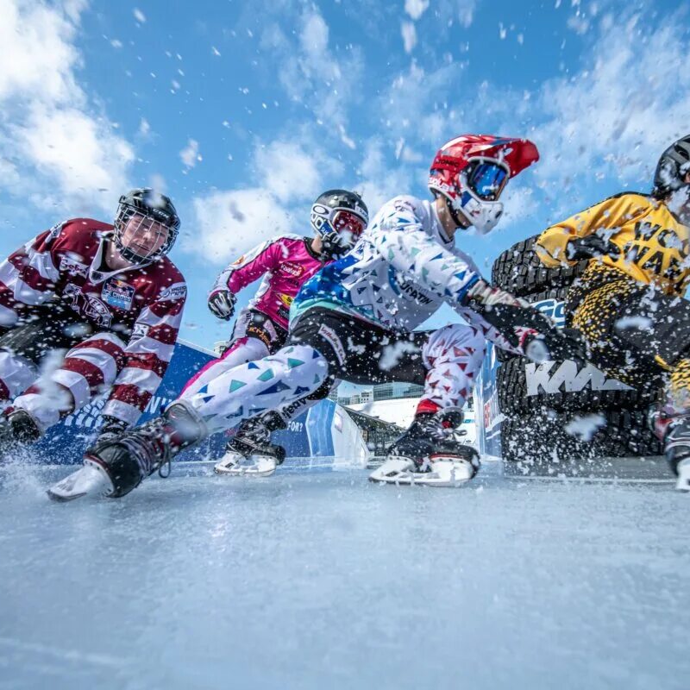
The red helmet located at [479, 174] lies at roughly 4.3 feet from the camera.
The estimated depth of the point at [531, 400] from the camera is 5.5 feet.
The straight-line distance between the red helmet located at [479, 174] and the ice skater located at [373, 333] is 1.5 feet.
